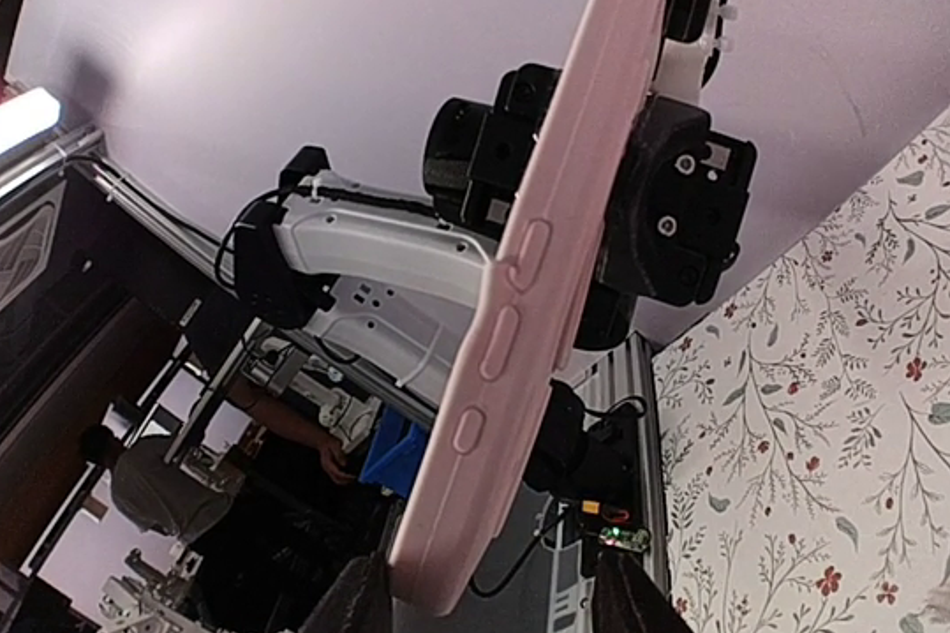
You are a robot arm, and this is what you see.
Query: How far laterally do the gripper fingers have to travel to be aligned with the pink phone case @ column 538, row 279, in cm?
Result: Best guess: 0.7 centimeters right.
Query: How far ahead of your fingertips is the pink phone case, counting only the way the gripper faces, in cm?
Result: Looks like 2.0 centimeters.
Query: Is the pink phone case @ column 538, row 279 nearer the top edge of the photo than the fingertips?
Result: Yes.
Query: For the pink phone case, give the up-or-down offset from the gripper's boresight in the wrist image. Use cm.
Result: Looks like 4.8 centimeters up.
